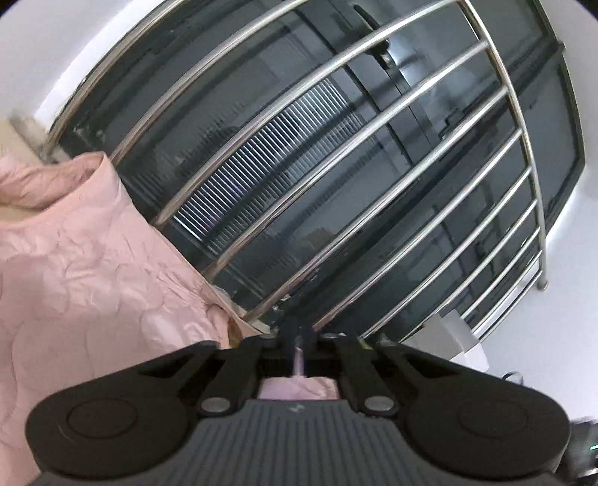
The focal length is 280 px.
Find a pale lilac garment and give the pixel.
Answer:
(295,387)

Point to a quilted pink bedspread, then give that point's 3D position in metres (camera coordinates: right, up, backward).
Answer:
[75,284], at (-0.238, -0.032, -0.225)

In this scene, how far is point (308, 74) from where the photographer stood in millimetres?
395

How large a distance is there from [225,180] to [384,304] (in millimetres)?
473

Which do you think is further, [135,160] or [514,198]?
[514,198]

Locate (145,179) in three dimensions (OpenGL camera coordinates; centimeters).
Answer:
(-26.3, 13.0, -41.7)

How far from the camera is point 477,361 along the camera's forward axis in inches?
20.95

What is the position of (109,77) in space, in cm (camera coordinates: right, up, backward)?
(-32.9, 30.8, -32.4)

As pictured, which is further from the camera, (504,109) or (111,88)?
(504,109)

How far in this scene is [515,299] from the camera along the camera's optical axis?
0.91 meters

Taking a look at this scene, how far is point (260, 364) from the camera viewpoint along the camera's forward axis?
86 mm

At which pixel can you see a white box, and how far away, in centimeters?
[456,337], 59.3 centimeters

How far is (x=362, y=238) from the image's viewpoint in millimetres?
632

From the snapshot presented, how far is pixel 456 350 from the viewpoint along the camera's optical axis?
56.4 cm

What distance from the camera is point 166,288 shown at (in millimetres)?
377

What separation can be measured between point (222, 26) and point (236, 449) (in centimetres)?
54.7

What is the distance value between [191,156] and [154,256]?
0.18 meters

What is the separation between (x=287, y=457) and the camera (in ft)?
0.14

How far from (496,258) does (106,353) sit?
100.5cm
